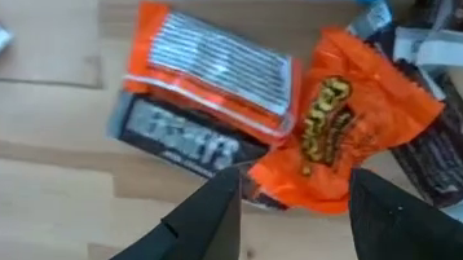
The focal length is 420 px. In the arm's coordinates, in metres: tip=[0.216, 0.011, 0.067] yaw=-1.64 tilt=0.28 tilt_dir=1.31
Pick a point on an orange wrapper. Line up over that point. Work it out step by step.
Orange wrapper: at (339, 130)
Going straight down, the gripper lands at: (331, 131)
Gap right in the picture ≈ 0.003 m
Gap up in the picture ≈ 0.000 m
Picture right, in the arm's axes = (cos(yaw), sin(yaw)) = (cos(-1.64), sin(-1.64)) = (-0.069, -0.998)
Picture up, in the arm's axes = (-sin(yaw), cos(yaw)) = (0.998, -0.069)
Move = gap right * picture right + gap up * picture up = 0.003 * (-0.069, -0.998) + 0.000 * (0.998, -0.069) = (0.000, -0.003) m
New position = tip + move = (0.216, 0.011) + (0.000, -0.003) = (0.216, 0.008) m
Distance to move = sqrt(0.000^2 + (-0.003)^2) = 0.003 m
Already lined up (within 0.02 m)? 0.003 < 0.02, so yes
